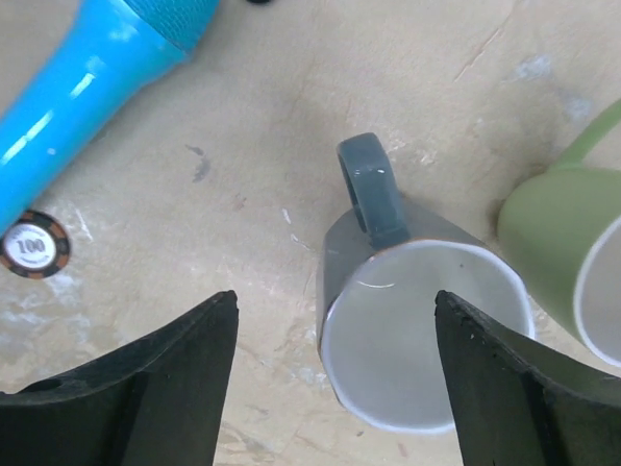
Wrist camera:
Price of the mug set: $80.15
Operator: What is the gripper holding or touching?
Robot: Nothing clearly; its open jaws are around a mug's rim
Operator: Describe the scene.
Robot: Two black gripper jaws reach in from the bottom over a worn, beige surface. A grey mug with a white inside lies near the jaws, with a green mug beside it at the right. At the left are a bright blue, rounded object and a black and orange chip marked 100.
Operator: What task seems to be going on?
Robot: Probably picking up a mug
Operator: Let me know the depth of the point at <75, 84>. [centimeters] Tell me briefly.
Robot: Depth: 20.6 cm.
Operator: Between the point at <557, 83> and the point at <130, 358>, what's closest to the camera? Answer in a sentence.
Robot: The point at <130, 358> is closest.
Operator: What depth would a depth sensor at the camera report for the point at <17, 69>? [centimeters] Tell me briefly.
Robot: Roughly 23.8 cm from the viewpoint.
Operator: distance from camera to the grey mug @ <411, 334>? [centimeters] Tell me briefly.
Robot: Close to 17.7 cm.
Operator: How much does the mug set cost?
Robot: $80.15
